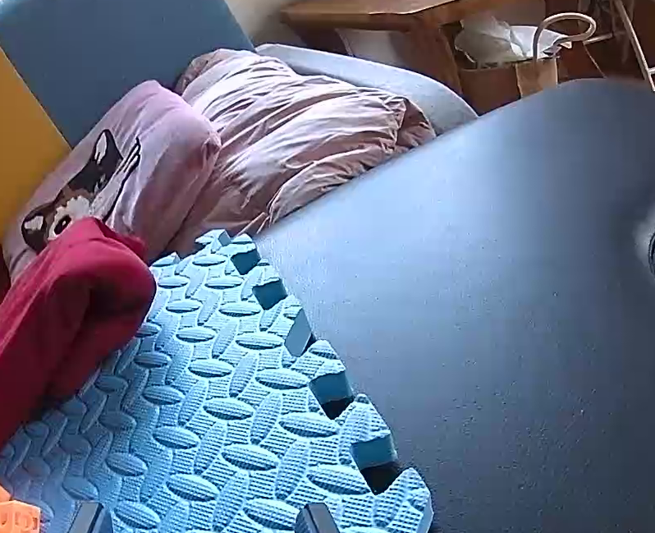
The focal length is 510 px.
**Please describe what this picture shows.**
The picture shows a textured blue foam mat with interlocking edges on a black padded surface, with a red cloth at the left and a pink pillow and bedding behind.

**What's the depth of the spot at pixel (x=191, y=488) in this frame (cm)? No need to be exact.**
22

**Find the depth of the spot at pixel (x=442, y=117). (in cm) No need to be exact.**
52

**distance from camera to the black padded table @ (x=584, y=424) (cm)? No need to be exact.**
20

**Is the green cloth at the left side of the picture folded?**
The cloth is red, not green.

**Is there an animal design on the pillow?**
Yes, the pillow bears an animal design.

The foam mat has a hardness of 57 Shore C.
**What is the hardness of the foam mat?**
The foam mat has a hardness of 57 Shore C.

